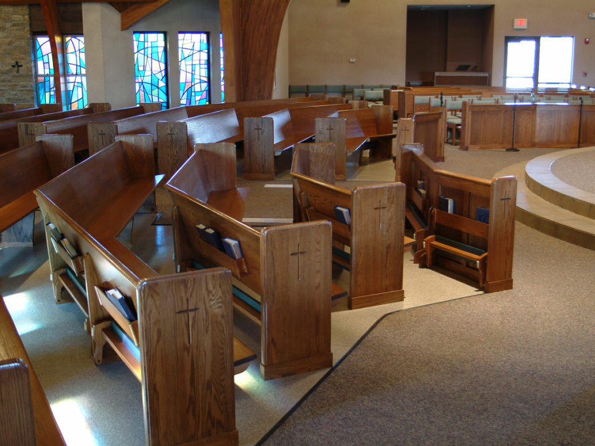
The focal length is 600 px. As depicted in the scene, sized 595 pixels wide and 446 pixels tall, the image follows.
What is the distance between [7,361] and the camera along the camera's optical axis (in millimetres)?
1238

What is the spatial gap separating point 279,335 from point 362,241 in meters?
0.81

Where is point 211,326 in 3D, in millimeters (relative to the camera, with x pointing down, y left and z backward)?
(320, 267, -1861)

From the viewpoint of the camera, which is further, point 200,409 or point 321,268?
point 321,268

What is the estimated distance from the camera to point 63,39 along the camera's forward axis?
1090cm

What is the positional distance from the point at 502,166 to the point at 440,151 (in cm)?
78

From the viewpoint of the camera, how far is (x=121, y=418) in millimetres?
2095

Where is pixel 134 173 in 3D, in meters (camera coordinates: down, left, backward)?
(-0.39, 1.29, -4.77)

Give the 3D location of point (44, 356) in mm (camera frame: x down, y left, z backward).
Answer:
(571, 1078, -2553)

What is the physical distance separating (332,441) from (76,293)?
154 cm

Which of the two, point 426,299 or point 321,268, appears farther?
point 426,299

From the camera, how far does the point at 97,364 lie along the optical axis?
2.48 metres

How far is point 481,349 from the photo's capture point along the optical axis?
8.59 ft

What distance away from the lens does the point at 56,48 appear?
10.6 m

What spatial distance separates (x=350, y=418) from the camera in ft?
6.83

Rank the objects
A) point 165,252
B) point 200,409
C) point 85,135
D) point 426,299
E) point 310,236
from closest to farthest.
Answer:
1. point 200,409
2. point 310,236
3. point 426,299
4. point 165,252
5. point 85,135

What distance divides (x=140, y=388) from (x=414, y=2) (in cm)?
1640

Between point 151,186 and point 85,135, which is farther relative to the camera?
point 85,135

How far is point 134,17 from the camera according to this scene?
1037 cm

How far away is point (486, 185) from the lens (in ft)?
10.9

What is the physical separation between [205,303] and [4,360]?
68cm

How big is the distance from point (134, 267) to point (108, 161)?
5.91ft

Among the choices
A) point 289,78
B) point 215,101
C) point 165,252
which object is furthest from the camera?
point 289,78
